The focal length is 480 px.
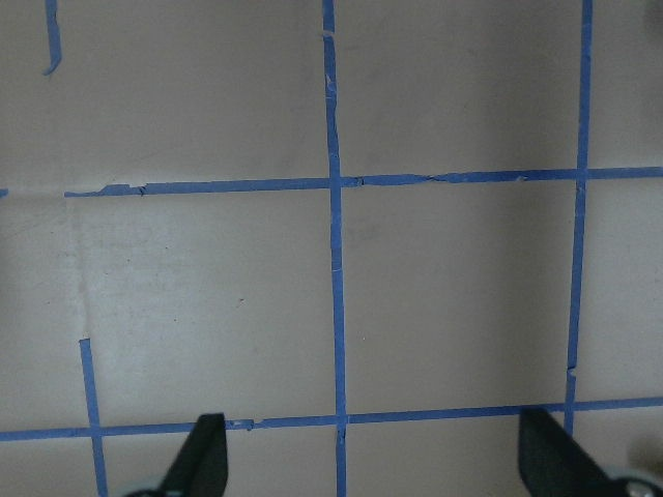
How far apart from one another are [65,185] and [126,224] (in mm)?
64

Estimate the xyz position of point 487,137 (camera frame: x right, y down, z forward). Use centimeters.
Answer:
(14.5, -10.6, 45.1)

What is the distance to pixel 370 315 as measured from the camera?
0.474 m

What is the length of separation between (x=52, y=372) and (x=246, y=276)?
212 millimetres

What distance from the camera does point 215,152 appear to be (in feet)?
1.453

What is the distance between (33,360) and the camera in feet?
1.524

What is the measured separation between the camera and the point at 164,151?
44.1 centimetres

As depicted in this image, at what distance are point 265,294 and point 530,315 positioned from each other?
0.868ft

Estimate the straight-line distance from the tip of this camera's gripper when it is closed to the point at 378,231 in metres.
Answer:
0.312

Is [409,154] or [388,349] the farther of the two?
[388,349]

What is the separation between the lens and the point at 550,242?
47.0cm

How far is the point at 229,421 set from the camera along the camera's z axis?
0.486m

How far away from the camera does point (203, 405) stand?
481 mm

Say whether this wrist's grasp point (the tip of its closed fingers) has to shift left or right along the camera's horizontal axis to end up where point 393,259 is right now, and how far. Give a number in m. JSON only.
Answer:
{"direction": "right", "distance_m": 0.046}

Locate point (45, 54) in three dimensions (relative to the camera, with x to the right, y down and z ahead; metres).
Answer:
(-0.254, -0.173, 0.423)

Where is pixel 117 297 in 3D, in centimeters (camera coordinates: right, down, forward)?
(-20.6, 4.6, 46.0)

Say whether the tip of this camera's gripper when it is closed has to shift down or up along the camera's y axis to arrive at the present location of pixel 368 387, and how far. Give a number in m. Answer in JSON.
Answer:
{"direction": "down", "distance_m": 0.082}

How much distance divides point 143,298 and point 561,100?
17.24 inches

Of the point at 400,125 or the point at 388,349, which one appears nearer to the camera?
the point at 400,125

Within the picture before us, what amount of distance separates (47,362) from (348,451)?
311mm

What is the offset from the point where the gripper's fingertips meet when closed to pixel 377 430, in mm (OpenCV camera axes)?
(34, 128, 334)

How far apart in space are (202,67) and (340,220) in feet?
0.607

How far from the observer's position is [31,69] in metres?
0.424

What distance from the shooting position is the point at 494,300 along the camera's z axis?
1.566 feet

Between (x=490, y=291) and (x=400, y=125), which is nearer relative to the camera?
(x=400, y=125)
